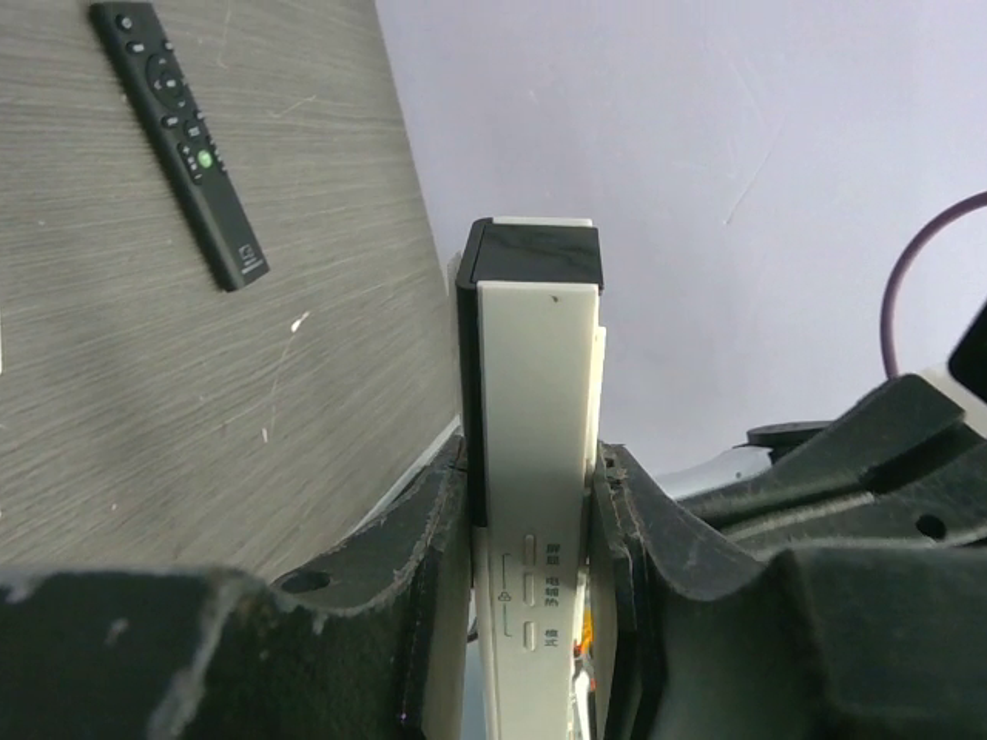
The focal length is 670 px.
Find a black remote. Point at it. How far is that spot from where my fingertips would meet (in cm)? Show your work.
Where the fingertips would meet: at (539, 454), depth ≈ 14.9 cm
Black remote: at (138, 47), depth ≈ 33.3 cm
Forward = object depth - fingertip depth = 33.3 - 14.9 = 18.4 cm
Right of the fingertips ≈ -20.7 cm
Down from the fingertips ≈ -18.3 cm
Straight-line distance = √(forward² + right² + down²) = √(18.4² + (-20.7)² + (-18.3)²) = 33.2 cm
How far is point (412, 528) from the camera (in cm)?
9.1
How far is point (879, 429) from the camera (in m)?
0.20
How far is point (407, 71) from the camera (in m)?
0.70
